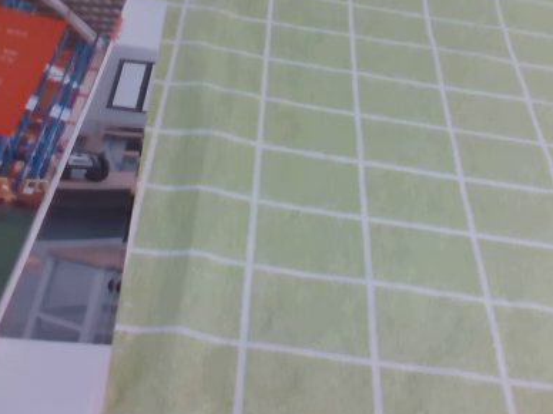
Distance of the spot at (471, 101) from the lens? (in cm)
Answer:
48.1 cm
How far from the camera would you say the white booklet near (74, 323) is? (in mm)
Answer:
302 mm
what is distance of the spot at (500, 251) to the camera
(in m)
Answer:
0.390 m
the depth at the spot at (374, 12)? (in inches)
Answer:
21.3 in
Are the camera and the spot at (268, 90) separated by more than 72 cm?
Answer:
No
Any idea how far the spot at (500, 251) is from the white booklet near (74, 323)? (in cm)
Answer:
19.4 cm
